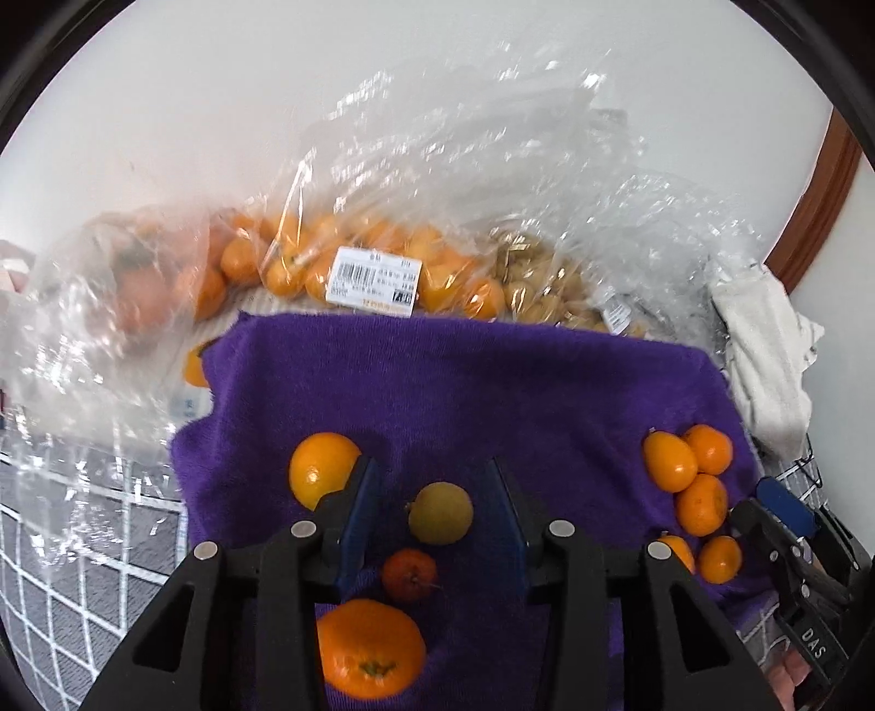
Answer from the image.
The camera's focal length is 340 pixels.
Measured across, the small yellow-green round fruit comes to 0.027 metres.
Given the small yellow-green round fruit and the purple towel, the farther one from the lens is the purple towel.
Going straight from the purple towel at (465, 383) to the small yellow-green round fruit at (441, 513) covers 0.076 metres.
